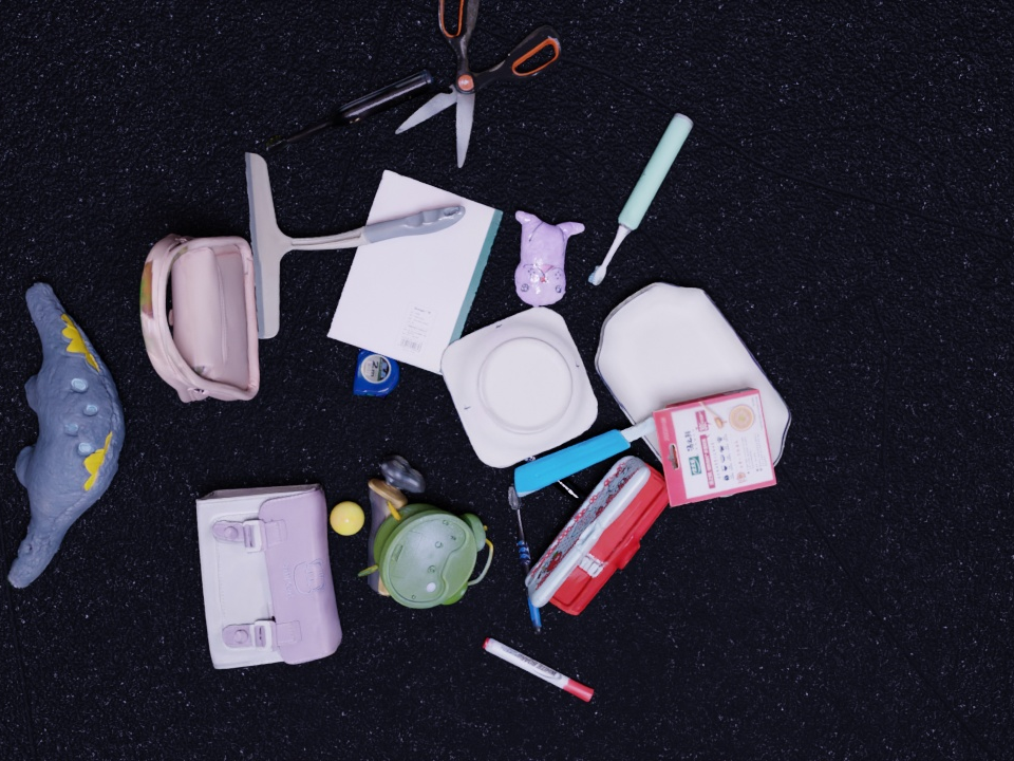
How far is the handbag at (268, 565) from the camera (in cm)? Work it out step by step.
Edge pixels: (268, 487), (268, 664)
Actual size across the line of sight ≈ 20.6 cm
Apparent size = 664 − 487 = 177 px
Focal length ≈ 970 px
Depth = focal length × actual size ÷ apparent size = 970 × 20.6 ÷ 177 = 112.9 cm
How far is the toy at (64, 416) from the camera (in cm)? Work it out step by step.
Edge pixels: (43, 282), (24, 588)
Actual size across the line of sight ≈ 35.4 cm
Apparent size = √((43 − 24)² + (588 − 282)²) = 307 px
Depth = focal length × actual size ÷ apparent size = 970 × 35.4 ÷ 307 = 111.9 cm
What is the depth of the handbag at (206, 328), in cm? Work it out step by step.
Edge pixels: (199, 237), (199, 400)
Actual size across the line of sight ≈ 17.5 cm
Apparent size = 400 − 237 = 163 px
Depth = focal length × actual size ÷ apparent size = 970 × 17.5 ÷ 163 = 104.1 cm
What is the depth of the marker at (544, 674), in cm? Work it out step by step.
Edge pixels: (483, 642), (593, 697)
Actual size across the line of sight ≈ 14.9 cm
Apparent size = √((593 − 483)² + (697 − 642)²) = 123 px
Depth = focal length × actual size ÷ apparent size = 970 × 14.9 ÷ 123 = 117.5 cm
